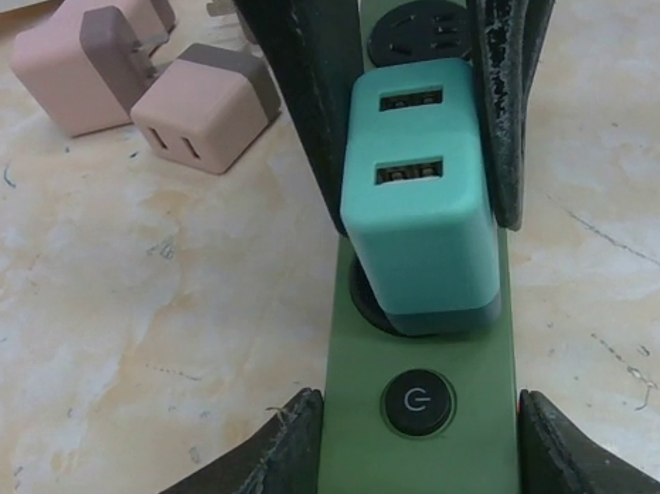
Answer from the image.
How far does the hand have to reach forward to get level with the pink USB plug at (206,109)? Answer in a sentence. -> Along where the gripper points, the separation between its tips and the pink USB plug at (206,109) is 13.1 centimetres.
Fingertips: closer than 10 centimetres to the teal USB plug at (418,221)? -> Yes.
What lateral offset do the fingertips have to make up to be aligned with the pink USB plug at (206,109)? Answer in a sentence. -> Relative to the jaws, the side-to-side position of the pink USB plug at (206,109) is 8.2 centimetres to the left.
